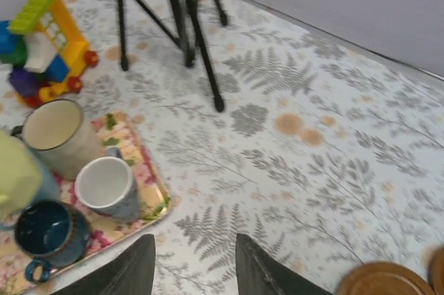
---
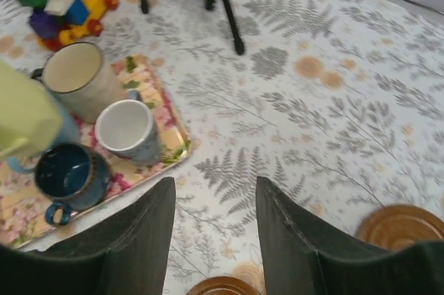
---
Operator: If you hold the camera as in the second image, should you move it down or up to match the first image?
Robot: Up
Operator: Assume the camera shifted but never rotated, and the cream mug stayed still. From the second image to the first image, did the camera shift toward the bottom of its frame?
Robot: No
